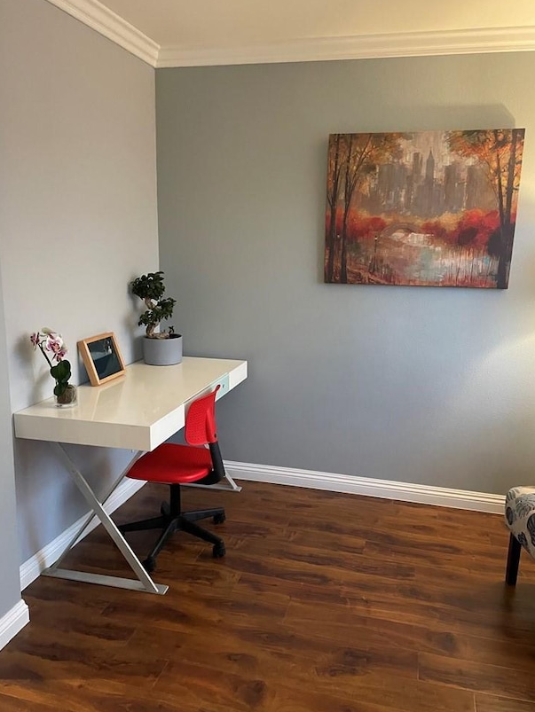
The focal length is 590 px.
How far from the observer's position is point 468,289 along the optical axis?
2992 mm

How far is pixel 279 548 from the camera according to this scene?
2.76 metres

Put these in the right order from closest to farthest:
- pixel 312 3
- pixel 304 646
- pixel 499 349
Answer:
1. pixel 304 646
2. pixel 312 3
3. pixel 499 349

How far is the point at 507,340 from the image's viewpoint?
2.99 m

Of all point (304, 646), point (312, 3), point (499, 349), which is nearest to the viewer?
point (304, 646)

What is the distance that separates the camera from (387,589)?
96.7 inches

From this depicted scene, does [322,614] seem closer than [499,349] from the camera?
Yes

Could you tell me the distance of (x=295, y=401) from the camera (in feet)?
11.0

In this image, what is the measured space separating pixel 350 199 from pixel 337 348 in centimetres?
80

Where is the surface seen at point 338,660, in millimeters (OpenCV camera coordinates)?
(248, 1063, 2042)

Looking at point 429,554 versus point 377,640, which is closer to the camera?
point 377,640

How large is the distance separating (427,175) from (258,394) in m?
1.49

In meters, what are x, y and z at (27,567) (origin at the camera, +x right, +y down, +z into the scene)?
(-1.01, 0.88, 2.45)

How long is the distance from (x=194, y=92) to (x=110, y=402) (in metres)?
1.80

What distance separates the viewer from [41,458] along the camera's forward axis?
8.22ft

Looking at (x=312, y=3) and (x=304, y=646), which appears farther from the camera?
(x=312, y=3)

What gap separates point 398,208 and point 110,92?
5.01ft

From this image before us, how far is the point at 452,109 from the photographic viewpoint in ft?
9.45

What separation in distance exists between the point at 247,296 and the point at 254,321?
15cm

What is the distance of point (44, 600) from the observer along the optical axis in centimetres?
235

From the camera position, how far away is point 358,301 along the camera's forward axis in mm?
3162

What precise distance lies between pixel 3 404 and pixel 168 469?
0.80 m

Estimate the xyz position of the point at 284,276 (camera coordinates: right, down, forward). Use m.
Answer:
(0.09, -0.44, 3.25)
